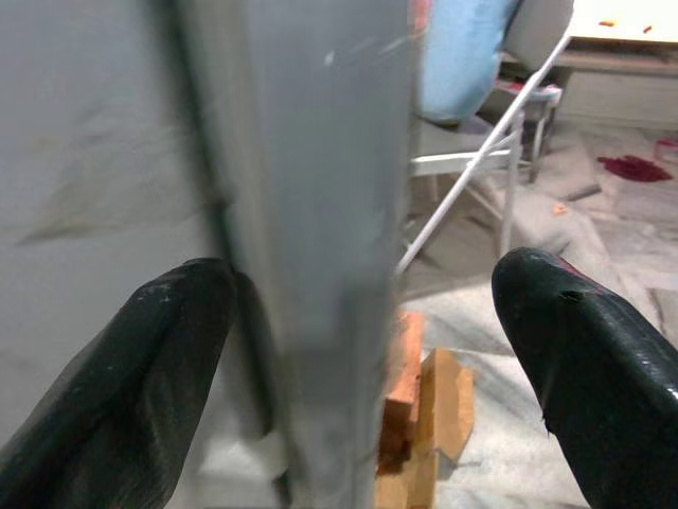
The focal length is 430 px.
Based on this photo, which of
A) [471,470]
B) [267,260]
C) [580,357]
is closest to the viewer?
[580,357]

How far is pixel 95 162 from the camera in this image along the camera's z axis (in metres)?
0.09

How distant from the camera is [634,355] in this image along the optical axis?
60mm

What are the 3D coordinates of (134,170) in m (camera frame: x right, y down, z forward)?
(-0.043, -0.017, 0.086)

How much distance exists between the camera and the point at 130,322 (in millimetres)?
69

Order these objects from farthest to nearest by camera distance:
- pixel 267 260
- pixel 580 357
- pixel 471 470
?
pixel 471 470 → pixel 267 260 → pixel 580 357

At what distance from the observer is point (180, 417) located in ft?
0.24

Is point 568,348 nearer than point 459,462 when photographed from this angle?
Yes

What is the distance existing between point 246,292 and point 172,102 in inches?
1.68

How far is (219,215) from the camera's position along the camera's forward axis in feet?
0.29

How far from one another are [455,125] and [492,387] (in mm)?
631

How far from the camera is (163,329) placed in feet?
0.22

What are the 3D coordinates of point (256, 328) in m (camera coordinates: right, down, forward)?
(-0.021, 0.018, 0.104)

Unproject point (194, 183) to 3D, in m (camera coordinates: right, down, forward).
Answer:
(-0.030, -0.014, 0.086)

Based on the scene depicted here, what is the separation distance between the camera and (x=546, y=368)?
7.9 cm

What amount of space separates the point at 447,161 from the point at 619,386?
0.93 metres

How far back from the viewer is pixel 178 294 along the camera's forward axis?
0.08 metres

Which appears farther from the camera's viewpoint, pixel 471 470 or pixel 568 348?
pixel 471 470

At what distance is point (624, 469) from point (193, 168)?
0.288ft

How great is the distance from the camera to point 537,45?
0.89 meters

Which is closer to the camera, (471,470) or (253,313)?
(253,313)

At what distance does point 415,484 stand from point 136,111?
33.49 inches
